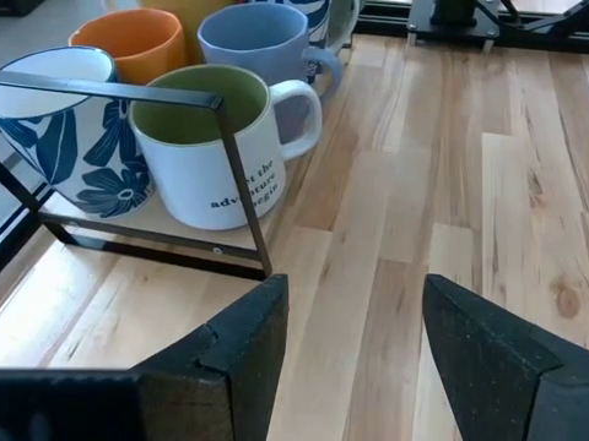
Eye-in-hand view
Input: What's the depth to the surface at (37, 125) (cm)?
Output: Close to 25.0 centimeters.
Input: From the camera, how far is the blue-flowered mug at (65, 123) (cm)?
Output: It's about 25.4 centimeters away.
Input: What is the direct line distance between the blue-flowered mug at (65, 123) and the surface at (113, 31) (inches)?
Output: Somewhere around 5.6 inches.
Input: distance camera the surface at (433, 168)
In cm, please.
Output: The depth is 40.1 centimeters.
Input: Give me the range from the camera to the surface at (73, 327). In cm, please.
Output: I'd say 32.3 centimeters.
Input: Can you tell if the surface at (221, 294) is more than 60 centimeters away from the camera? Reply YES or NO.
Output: NO
